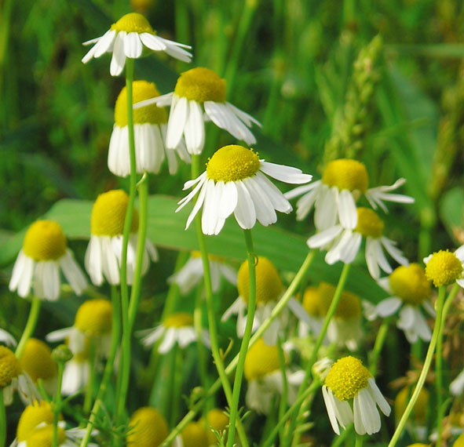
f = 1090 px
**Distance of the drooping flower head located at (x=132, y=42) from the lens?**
17.4 cm

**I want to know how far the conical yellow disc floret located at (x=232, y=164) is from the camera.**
16.4 cm

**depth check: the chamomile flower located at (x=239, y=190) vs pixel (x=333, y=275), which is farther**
pixel (x=333, y=275)

